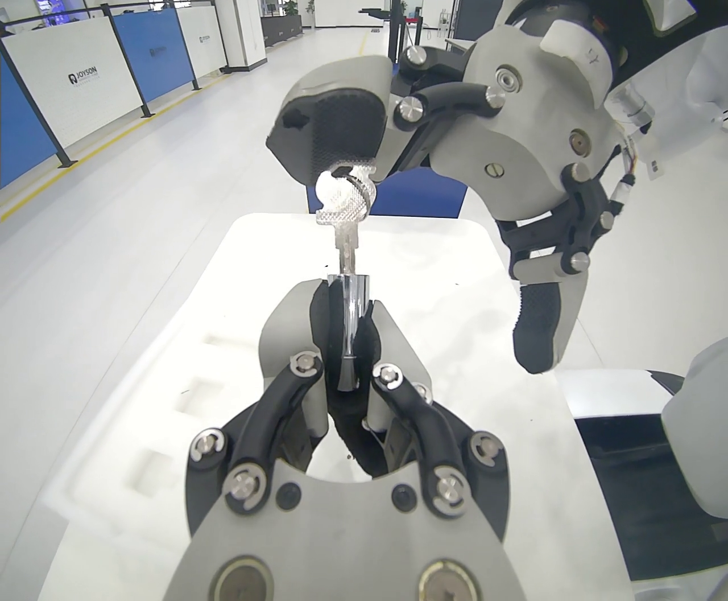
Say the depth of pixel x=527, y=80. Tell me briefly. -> Depth: 3.8 in.
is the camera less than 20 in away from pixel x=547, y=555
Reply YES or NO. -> YES
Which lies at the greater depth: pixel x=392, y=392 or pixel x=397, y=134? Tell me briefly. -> pixel x=397, y=134
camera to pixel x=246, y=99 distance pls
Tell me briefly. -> That's 142.3 in.
